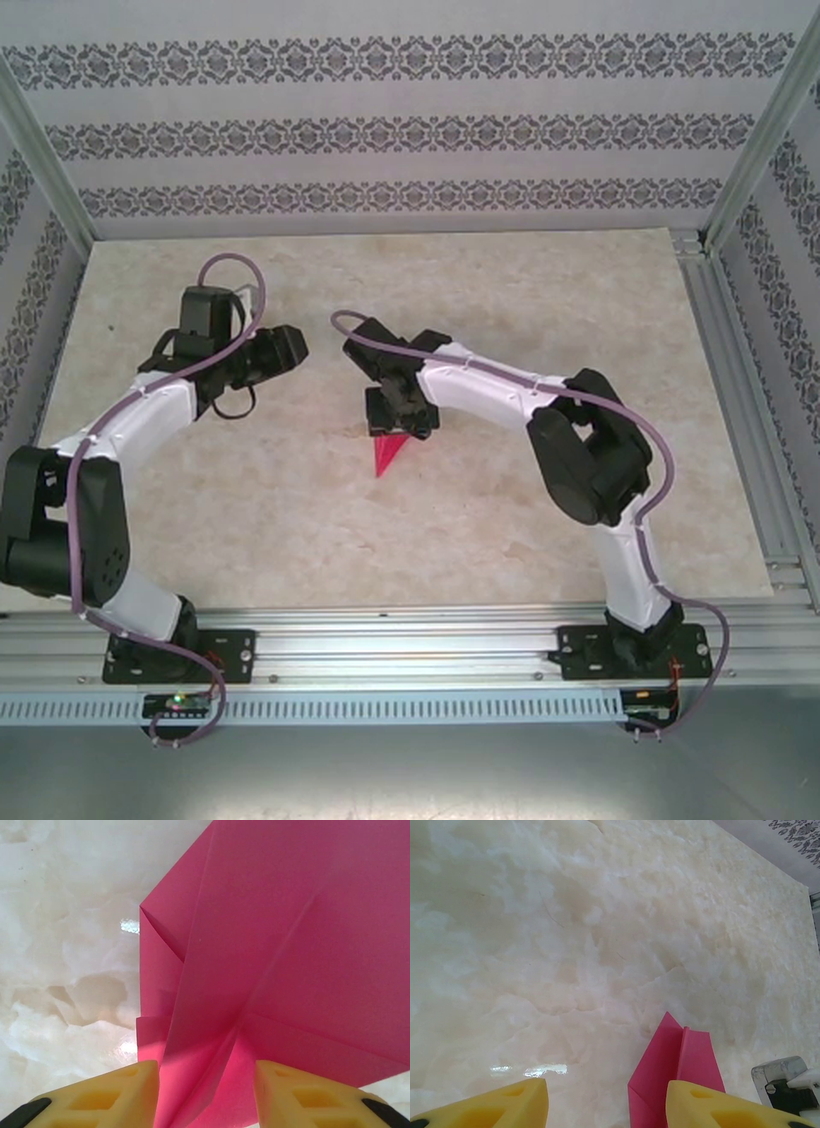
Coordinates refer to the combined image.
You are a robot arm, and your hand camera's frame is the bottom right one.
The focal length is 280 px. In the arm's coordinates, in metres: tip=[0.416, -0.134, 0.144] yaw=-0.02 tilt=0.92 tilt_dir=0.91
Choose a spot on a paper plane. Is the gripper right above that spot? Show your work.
Paper plane: pixel (666, 1066)
Spot straight below the gripper: (493, 1074)
Offset right in the picture ~ 0.173 m
Offset up in the picture ~ 0.002 m
Picture right, in the arm's axes = (cos(yaw), sin(yaw)) = (cos(-0.02), sin(-0.02)) = (1.000, -0.020)
Picture up, in the arm's axes = (-sin(yaw), cos(yaw)) = (0.020, 1.000)
Move = offset right * picture right + offset up * picture up = 0.173 * (1.000, -0.020) + 0.002 * (0.020, 1.000) = (0.173, -0.001) m
Target = tip + move = (0.416, -0.134) + (0.173, -0.001) = (0.589, -0.135) m
Distance to move = sqrt(0.173**2 + (-0.001)**2) = 0.173 m
Lined up (within 0.02 m)? 0.173 >= 0.02, so no
